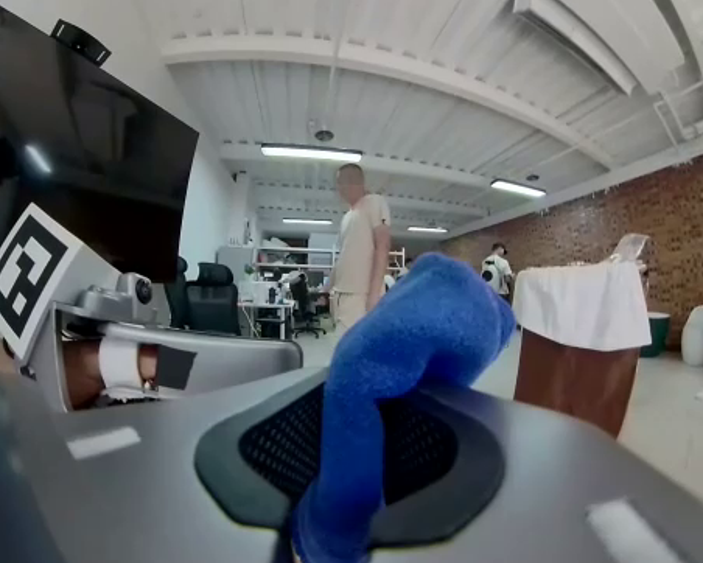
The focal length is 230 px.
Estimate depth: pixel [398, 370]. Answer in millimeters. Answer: Approximately 78 mm.
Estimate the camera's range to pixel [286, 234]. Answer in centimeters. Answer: About 453.9 cm from the camera.
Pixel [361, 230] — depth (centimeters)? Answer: Maybe 135.5 cm.
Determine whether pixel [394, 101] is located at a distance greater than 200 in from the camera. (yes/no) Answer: no
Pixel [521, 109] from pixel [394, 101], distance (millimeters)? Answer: I'd say 1355 mm.
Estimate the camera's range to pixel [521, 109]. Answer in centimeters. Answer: Depth: 167.5 cm.
